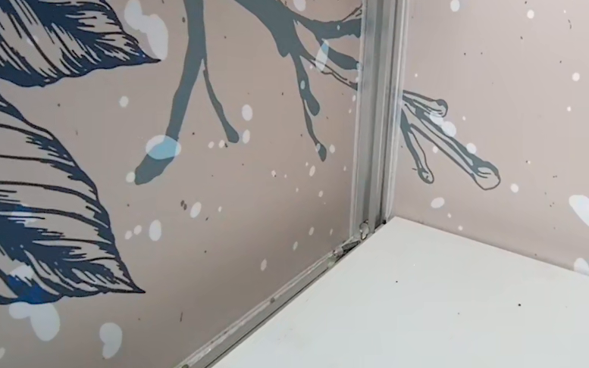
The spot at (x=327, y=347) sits 42 centimeters from the camera.
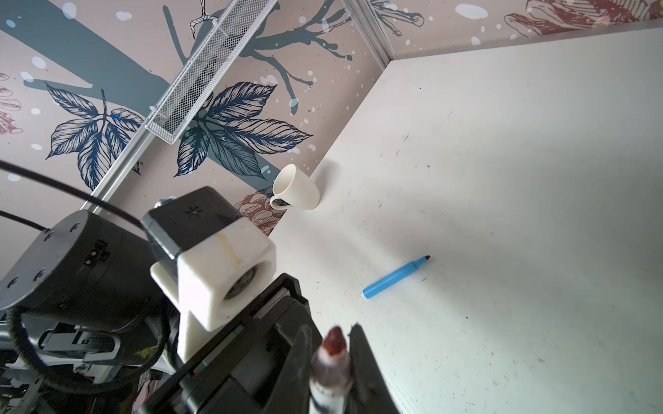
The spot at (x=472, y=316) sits 29 centimeters from the camera.
